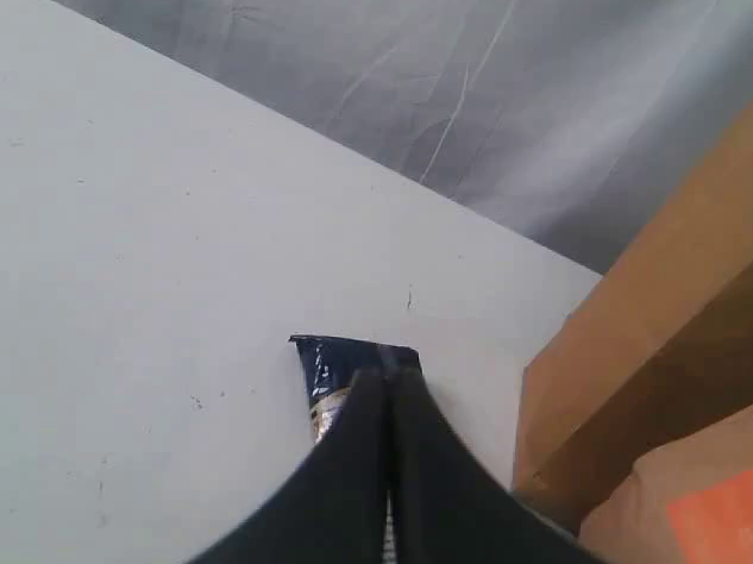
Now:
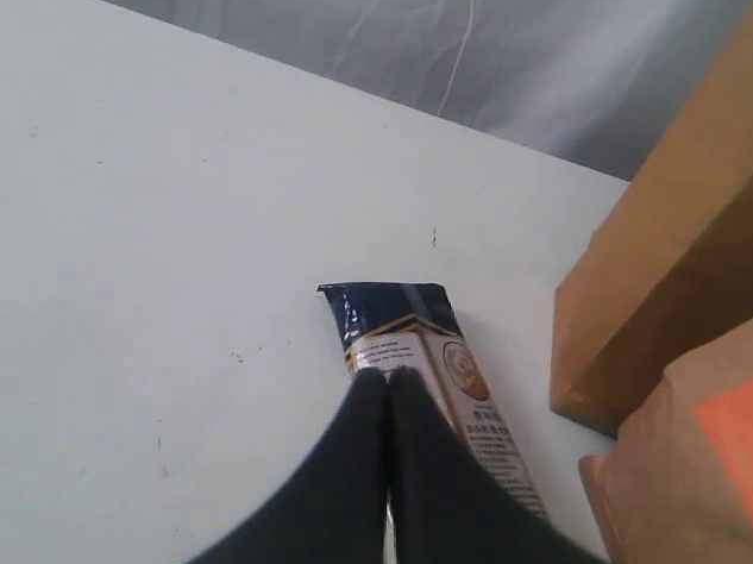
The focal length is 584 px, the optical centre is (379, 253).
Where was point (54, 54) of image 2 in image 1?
[49, 69]
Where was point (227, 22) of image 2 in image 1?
[227, 65]
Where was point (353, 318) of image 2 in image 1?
[324, 373]
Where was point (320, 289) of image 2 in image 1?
[292, 339]
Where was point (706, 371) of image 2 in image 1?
[677, 470]
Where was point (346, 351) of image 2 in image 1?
[313, 408]
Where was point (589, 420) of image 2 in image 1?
[550, 509]
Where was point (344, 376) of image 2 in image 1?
[308, 434]
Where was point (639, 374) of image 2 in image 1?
[605, 465]
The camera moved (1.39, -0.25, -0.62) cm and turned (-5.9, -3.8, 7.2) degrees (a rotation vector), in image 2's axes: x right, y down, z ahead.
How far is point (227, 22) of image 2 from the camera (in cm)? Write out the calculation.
In image 1: (227, 65)
Lens distortion: small
Corrected for the turn = (227, 65) rotated by (5.9, 3.8, -7.2) degrees = (236, 19)
Disparity in x = 236 - 227 = 9 px, too small to triangulate
Depth by eye ≈ 75.3 cm
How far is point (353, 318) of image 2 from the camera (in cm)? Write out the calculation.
In image 1: (324, 373)
Lens distortion: small
Corrected for the turn = (324, 373) rotated by (5.9, 3.8, -7.2) degrees = (375, 315)
Disparity in x = 375 - 353 = 22 px
Pixels from centre = 375 - 379 = -4 px
Depth = (focal length × move right - pixels from centre × move ahead) / disparity = (584 × 1.39 - (-4) × (-0.62)) / 22 = (811.76 - 2.48) / 22 = 809.28 / 22 = 36.8 cm
